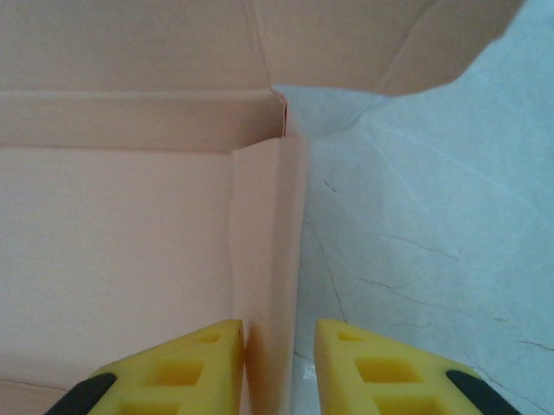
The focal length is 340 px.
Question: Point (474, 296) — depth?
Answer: ~10.9 cm.

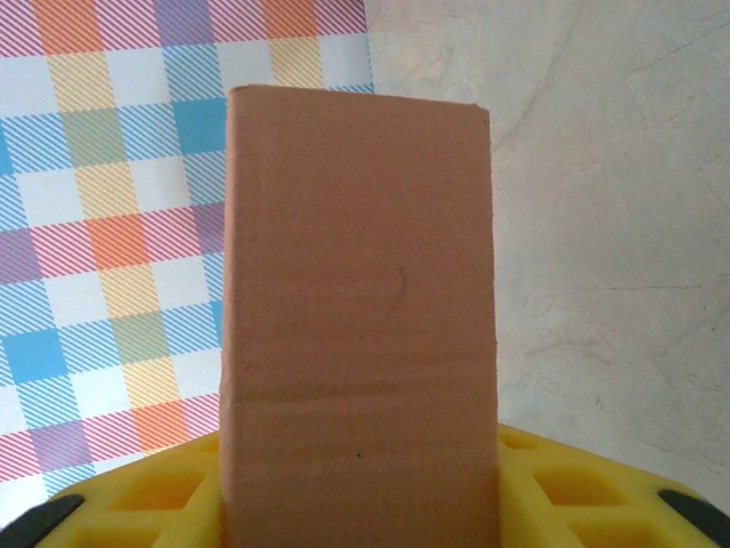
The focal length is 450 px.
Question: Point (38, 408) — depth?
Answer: ~77.4 cm.

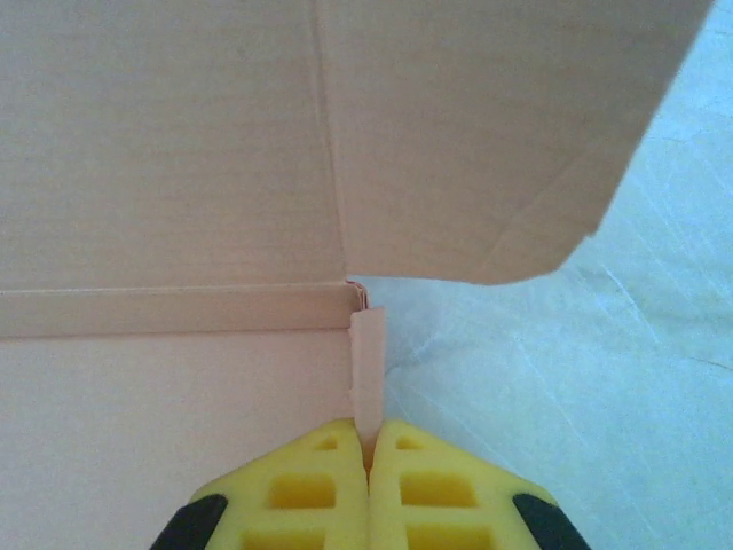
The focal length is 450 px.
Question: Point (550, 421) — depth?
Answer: ~12.3 cm.

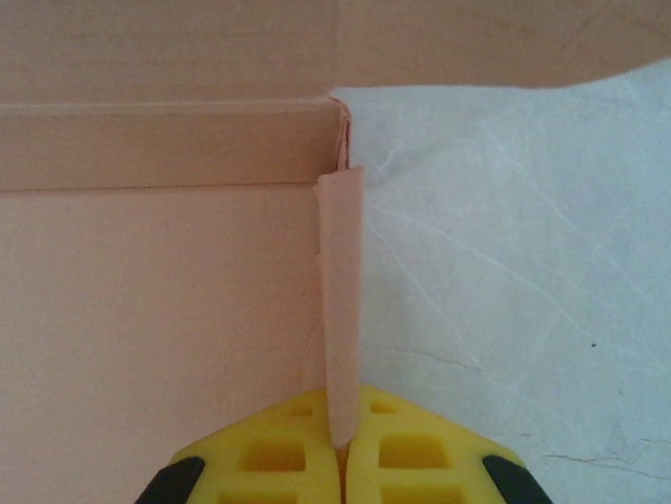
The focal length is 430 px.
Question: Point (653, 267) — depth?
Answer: ~11.3 cm.

